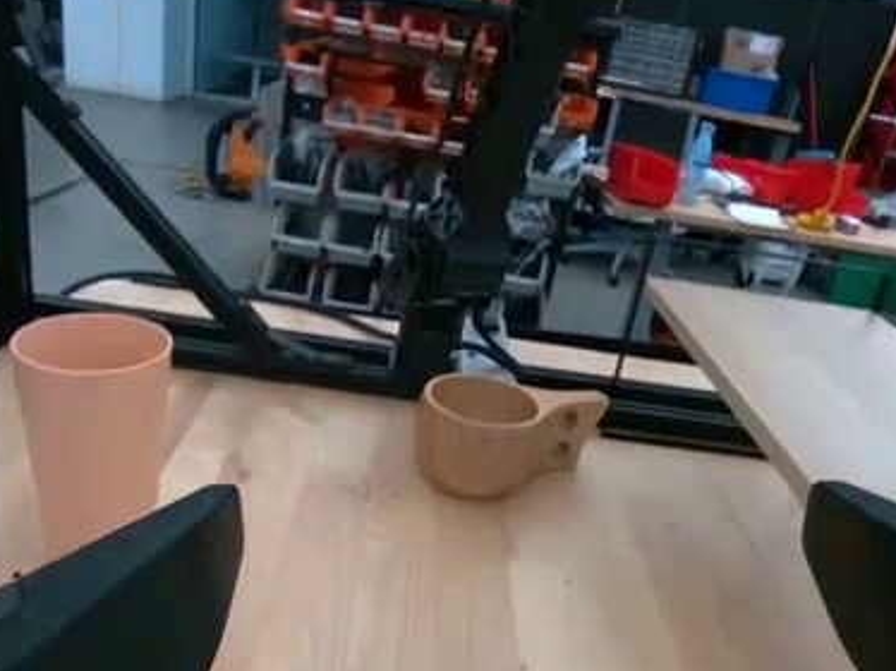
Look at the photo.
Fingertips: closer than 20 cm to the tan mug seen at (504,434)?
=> No.
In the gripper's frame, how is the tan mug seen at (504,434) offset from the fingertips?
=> Right 2.8 cm / down 16.3 cm / forward 38.7 cm.
